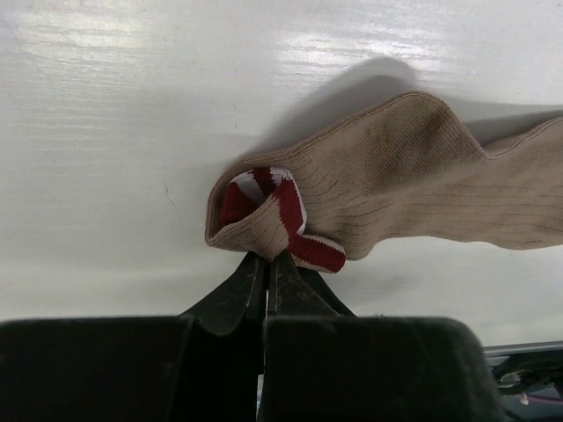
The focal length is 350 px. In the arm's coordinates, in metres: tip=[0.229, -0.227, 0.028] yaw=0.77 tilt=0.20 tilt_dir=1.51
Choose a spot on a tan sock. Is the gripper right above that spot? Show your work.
Tan sock: at (399, 170)
Spot straight below the gripper: (265, 224)
Gap right in the picture ≈ 0.053 m
Gap up in the picture ≈ 0.034 m
Picture right, in the arm's axes = (cos(yaw), sin(yaw)) = (cos(0.77), sin(0.77)) = (0.718, 0.696)
Picture up, in the arm's axes = (-sin(yaw), cos(yaw)) = (-0.696, 0.718)
Move = gap right · picture right + gap up · picture up = 0.053 · (0.718, 0.696) + 0.034 · (-0.696, 0.718) = (0.014, 0.061) m
New position = tip + move = (0.229, -0.227) + (0.014, 0.061) = (0.243, -0.166) m
Distance to move = √(0.014² + 0.061²) = 0.063 m
Lined up (within 0.02 m)? 0.063 ≥ 0.02, so no
